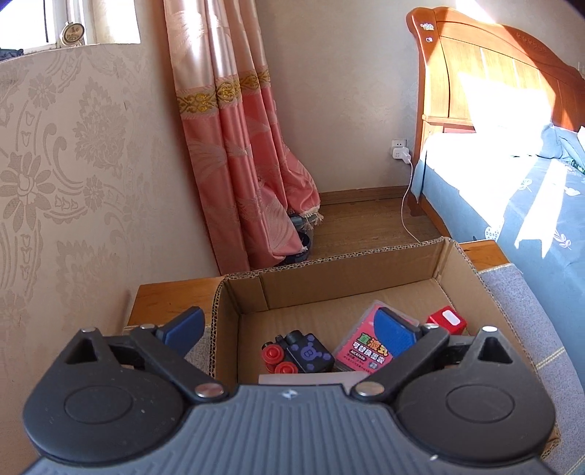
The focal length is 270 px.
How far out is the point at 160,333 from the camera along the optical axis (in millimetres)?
98

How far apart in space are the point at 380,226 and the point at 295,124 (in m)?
0.629

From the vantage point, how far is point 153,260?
45.1 cm

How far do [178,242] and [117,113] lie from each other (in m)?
0.324

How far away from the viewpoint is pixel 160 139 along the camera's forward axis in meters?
0.517

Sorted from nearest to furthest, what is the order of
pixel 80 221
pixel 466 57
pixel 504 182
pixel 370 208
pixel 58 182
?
pixel 58 182
pixel 80 221
pixel 504 182
pixel 466 57
pixel 370 208

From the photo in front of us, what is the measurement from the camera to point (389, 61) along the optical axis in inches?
38.77

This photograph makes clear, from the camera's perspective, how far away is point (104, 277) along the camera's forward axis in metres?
0.301

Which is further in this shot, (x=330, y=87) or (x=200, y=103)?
(x=330, y=87)

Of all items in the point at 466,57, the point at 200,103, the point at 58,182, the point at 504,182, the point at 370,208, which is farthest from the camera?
the point at 370,208

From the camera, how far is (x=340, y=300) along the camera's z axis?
29.7 centimetres

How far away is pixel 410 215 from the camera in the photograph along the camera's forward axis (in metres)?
1.298

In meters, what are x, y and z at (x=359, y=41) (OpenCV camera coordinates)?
(0.314, -0.896, 0.928)

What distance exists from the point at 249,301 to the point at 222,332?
0.061 m

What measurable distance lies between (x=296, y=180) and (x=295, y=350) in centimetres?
89.8

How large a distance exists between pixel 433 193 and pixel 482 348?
1.171 metres

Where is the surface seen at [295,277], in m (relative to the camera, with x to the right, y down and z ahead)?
(0.007, 0.032, 0.269)

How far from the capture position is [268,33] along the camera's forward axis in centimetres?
88.7

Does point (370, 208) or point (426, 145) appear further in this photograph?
point (370, 208)

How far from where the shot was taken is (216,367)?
19.0 cm

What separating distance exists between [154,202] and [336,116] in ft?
3.211

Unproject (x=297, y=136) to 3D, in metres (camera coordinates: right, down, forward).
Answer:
(0.042, -0.503, 1.199)

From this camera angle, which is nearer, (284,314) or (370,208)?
(284,314)
